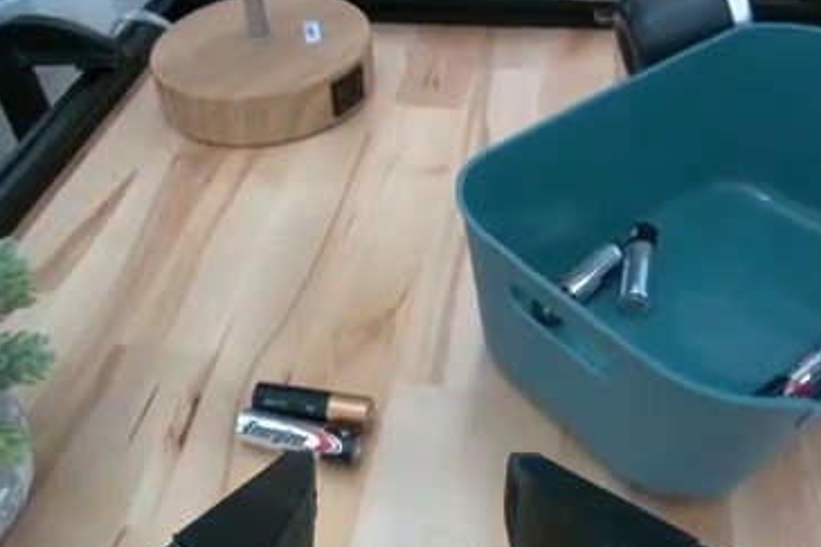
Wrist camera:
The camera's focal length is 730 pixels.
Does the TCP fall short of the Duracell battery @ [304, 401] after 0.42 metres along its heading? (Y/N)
N

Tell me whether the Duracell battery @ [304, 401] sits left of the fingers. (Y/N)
Y

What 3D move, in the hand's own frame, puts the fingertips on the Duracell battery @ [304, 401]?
left by 0.028 metres, then down by 0.059 metres, then forward by 0.170 metres

